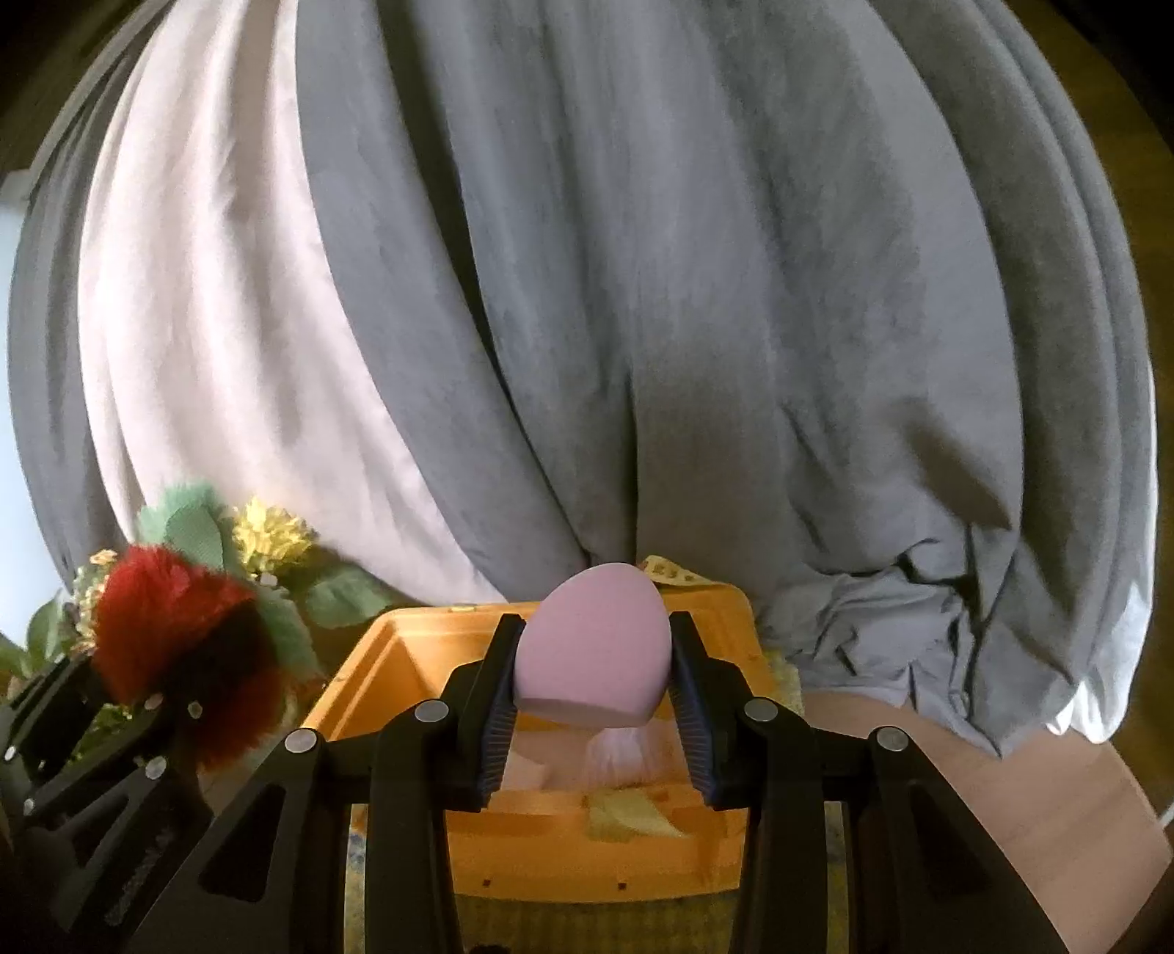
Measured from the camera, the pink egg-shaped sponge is 9.4 centimetres away.
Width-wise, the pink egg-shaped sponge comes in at 3.5 centimetres.
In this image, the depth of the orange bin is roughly 23.4 centimetres.
